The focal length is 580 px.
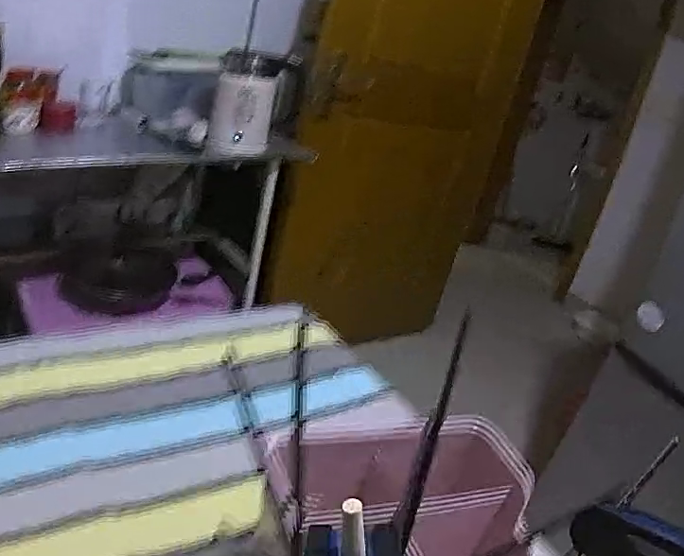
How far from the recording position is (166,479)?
0.426 meters

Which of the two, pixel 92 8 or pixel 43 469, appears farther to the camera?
pixel 92 8

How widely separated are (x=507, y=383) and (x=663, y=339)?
1124mm

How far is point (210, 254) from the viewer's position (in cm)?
169.1

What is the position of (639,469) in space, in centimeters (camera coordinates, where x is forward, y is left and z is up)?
(105.7, -62.7, -37.9)

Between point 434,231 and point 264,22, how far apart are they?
3.059 ft

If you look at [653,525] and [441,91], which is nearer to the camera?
[653,525]

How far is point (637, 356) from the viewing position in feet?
3.510

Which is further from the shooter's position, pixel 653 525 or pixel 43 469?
pixel 43 469

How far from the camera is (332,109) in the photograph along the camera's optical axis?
1539 millimetres

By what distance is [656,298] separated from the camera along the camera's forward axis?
103.3 cm

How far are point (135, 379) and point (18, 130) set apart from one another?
1027mm

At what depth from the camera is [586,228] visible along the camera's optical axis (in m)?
2.989

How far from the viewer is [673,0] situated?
7.739ft

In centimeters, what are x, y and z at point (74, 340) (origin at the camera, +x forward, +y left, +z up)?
(56.8, 28.3, -5.7)

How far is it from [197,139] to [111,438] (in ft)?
3.317

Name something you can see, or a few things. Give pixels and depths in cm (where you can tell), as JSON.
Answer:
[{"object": "yellow door", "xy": [421, 90], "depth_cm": 170.3}, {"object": "basket", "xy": [458, 485]}]

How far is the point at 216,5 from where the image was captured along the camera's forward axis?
1.550 meters
